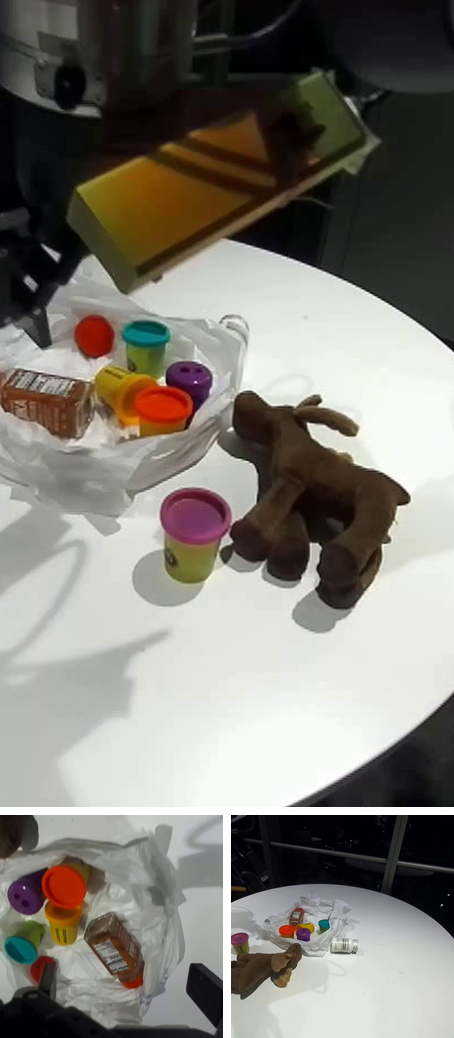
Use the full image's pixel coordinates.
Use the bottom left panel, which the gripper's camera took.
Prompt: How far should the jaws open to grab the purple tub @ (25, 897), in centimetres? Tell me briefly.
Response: I'd put it at 4.3 cm.

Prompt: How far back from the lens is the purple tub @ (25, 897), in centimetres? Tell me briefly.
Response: It's about 29.6 cm away.

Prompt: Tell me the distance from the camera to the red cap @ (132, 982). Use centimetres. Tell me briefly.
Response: That's 35.6 cm.

